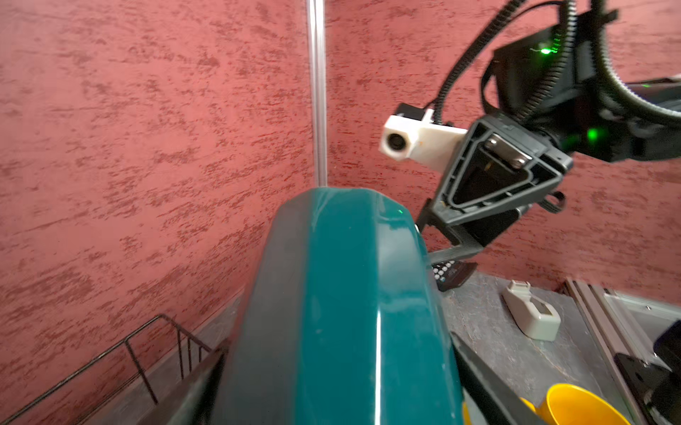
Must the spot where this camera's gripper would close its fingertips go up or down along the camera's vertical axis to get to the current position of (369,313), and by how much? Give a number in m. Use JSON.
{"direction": "up", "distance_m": 0.024}

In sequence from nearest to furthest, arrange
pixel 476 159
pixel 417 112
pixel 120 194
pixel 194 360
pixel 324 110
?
pixel 476 159 < pixel 417 112 < pixel 120 194 < pixel 194 360 < pixel 324 110

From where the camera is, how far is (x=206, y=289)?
1.684 ft

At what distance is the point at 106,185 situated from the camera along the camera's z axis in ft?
1.085

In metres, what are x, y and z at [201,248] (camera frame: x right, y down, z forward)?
(-0.276, 0.072, 0.485)

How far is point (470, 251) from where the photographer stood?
217 mm

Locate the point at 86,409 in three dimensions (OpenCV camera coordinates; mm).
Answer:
(-381, 282, 360)

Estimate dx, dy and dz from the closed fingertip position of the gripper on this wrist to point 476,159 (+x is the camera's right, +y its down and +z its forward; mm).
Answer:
(101, -86, 80)

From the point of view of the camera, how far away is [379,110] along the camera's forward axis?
692 mm

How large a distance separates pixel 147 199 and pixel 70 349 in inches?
8.45

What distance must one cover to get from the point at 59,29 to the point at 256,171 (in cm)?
34.9

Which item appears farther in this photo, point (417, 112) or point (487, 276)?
point (487, 276)

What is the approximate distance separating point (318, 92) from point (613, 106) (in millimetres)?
679

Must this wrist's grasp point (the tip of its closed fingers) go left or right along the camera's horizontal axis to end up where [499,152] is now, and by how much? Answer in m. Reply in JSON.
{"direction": "right", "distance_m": 0.112}

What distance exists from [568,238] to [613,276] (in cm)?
12.9

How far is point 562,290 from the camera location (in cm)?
63.5

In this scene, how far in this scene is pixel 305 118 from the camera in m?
0.726

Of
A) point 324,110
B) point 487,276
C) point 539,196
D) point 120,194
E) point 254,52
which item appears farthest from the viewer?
point 324,110

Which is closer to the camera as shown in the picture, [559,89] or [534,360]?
[559,89]

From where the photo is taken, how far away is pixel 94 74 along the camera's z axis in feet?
0.982

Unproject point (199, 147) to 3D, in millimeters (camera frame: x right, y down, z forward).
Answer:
(-255, -109, 440)

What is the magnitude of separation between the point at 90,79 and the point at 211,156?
18.7 centimetres

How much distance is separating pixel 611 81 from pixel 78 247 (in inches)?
22.07

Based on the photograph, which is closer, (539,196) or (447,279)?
(539,196)

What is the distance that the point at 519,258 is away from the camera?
0.658 m

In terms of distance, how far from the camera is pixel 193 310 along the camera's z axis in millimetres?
497

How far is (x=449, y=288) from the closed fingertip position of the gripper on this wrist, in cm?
55.8
